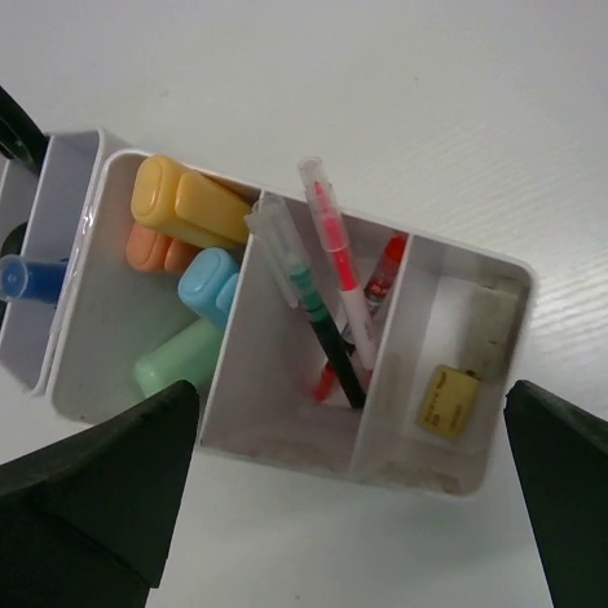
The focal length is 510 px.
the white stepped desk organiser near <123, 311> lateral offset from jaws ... 8.3 cm to the left
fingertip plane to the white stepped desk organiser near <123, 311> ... 4.2 cm
